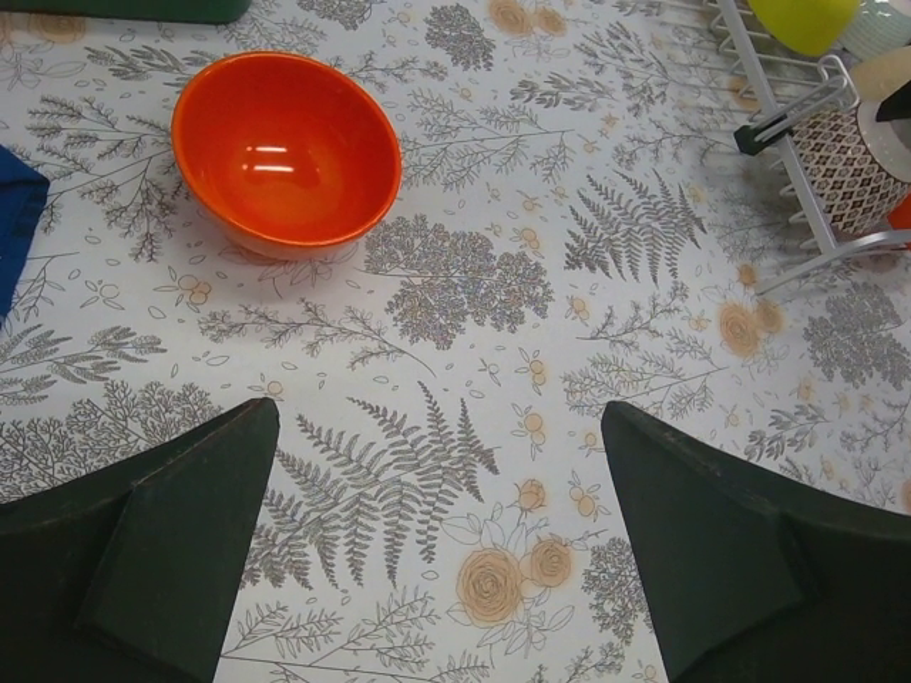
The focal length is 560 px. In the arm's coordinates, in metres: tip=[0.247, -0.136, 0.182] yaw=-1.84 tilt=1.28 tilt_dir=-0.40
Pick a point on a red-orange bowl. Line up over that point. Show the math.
Red-orange bowl: at (286, 150)
Spot straight below the gripper: (317, 485)
Offset right in the image: about -0.040 m
Offset up in the image: about 0.178 m
Image right, in the arm's axes = (cos(yaw), sin(yaw)) = (cos(-1.84), sin(-1.84)) = (-0.266, -0.964)
Image up, in the arm's axes = (-sin(yaw), cos(yaw)) = (0.964, -0.266)
Move = offset right * image right + offset up * image up = -0.040 * (-0.266, -0.964) + 0.178 * (0.964, -0.266) = (0.182, -0.009) m
Target = tip + move = (0.247, -0.136) + (0.182, -0.009) = (0.429, -0.145) m
Length of the move = sqrt(0.182^2 + (-0.009)^2) = 0.182 m
Lined up to begin with (within 0.02 m)? 0.182 >= 0.02, so no
